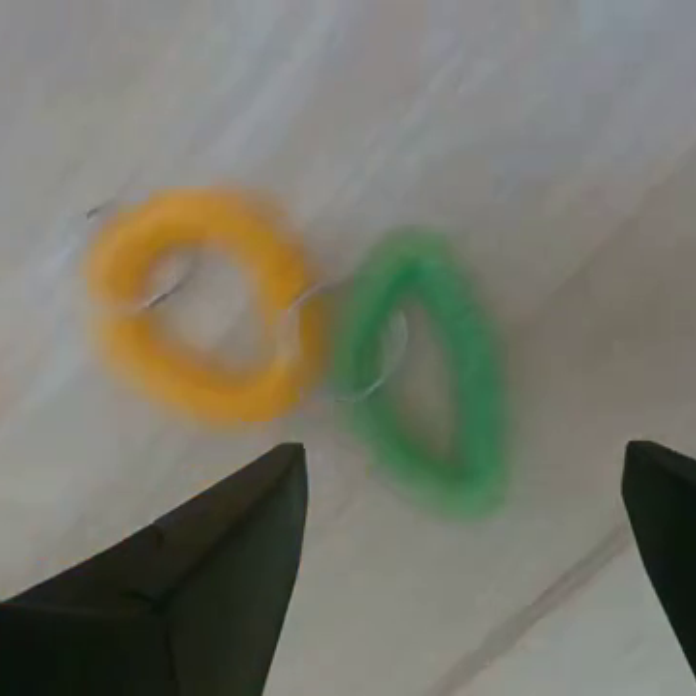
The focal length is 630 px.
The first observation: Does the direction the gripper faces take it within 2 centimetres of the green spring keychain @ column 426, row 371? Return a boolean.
true
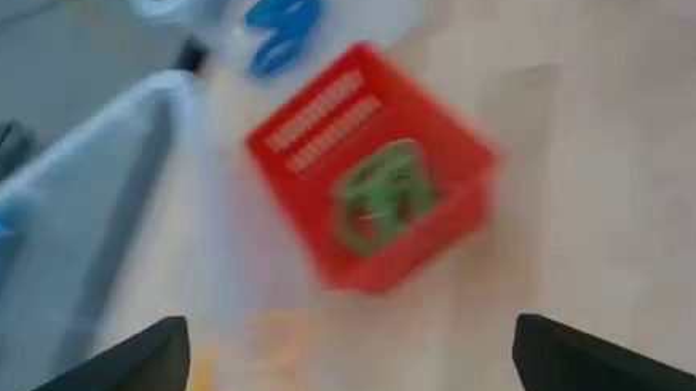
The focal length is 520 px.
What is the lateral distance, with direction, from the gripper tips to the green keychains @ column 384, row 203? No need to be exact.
right 4 centimetres
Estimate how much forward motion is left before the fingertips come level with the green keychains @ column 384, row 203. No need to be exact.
around 23 centimetres
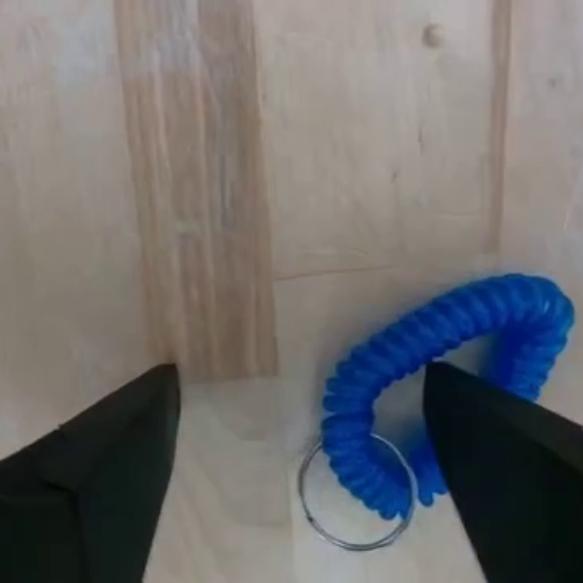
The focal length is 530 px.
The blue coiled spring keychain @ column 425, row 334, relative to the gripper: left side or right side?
right
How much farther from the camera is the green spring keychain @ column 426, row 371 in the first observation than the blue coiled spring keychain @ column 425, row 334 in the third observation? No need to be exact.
3 centimetres
